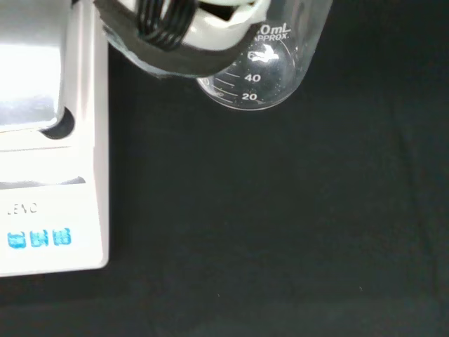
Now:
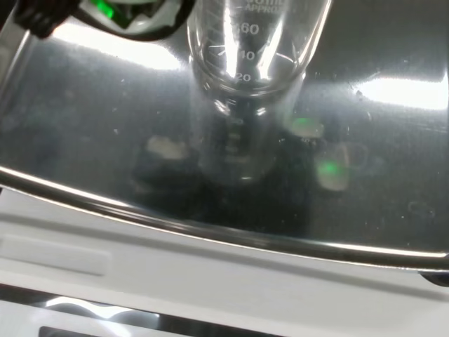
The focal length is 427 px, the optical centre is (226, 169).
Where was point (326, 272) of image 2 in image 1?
[6, 150]
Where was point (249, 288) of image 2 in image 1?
out of view
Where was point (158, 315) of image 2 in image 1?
out of view
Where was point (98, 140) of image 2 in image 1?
out of view
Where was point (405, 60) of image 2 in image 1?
[41, 35]
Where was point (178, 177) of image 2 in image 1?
out of view
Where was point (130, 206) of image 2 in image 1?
out of view
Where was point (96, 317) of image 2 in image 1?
out of view
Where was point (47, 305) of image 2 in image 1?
out of view
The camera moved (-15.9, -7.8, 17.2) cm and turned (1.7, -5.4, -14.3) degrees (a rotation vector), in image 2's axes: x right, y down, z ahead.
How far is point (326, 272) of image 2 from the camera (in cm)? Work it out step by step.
Match in image 1: (6, 150)
Lens distortion: small
With the camera's turn undone = (6, 150) rotated by (-1.7, 5.4, 14.3) degrees = (64, 117)
Disparity in x = 64 - 326 = -262 px
Pixels from centre = 64 - 226 = -162 px
Depth = (focal length * move right - pixels from centre * move ahead) / disparity = (427 * (-15.9) - (-162) * 17.2) / (-262) = (-6789.3 - (-2786.4)) / (-262) = -4002.9 / (-262) = 15.3 cm
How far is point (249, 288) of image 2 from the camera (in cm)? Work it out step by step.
Match in image 1: out of view, so can't triangulate
Estimated depth ≈ 15.5 cm
